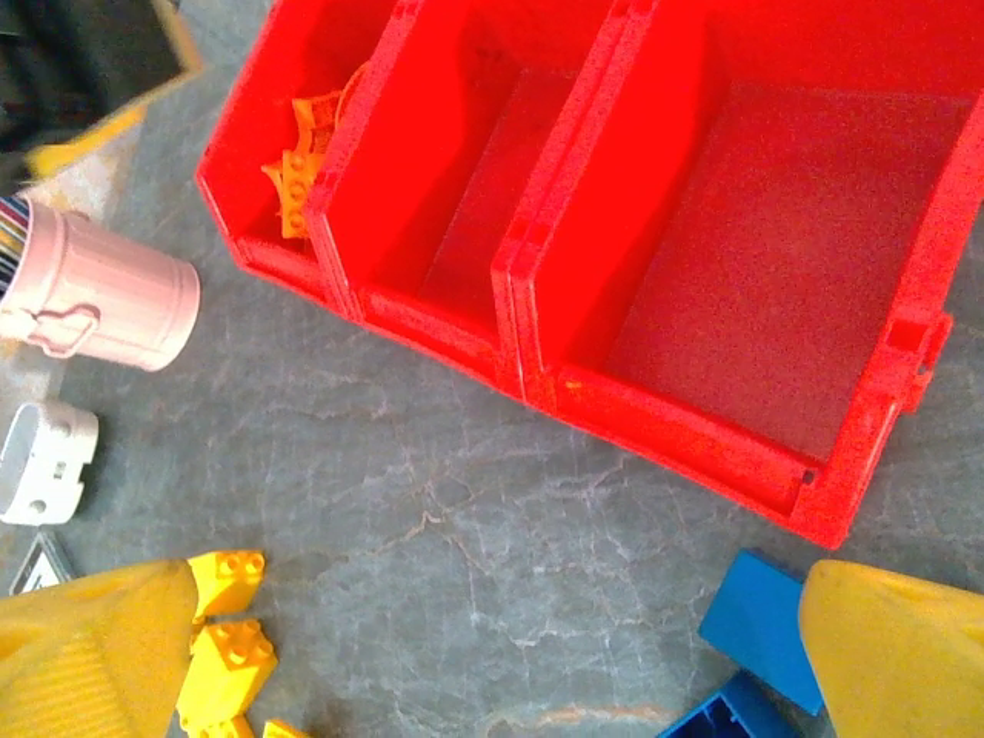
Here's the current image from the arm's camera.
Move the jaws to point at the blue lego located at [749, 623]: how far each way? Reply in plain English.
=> Just 3.1 inches right and 3.3 inches down.
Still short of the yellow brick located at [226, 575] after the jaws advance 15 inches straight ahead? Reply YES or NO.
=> NO.
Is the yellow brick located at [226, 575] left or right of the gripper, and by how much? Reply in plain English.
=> Estimate: 5.9 inches left.
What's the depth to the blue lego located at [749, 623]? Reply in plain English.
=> Roughly 7.4 inches from the viewpoint.
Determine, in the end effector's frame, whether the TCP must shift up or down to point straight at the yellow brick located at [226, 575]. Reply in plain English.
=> It's down.
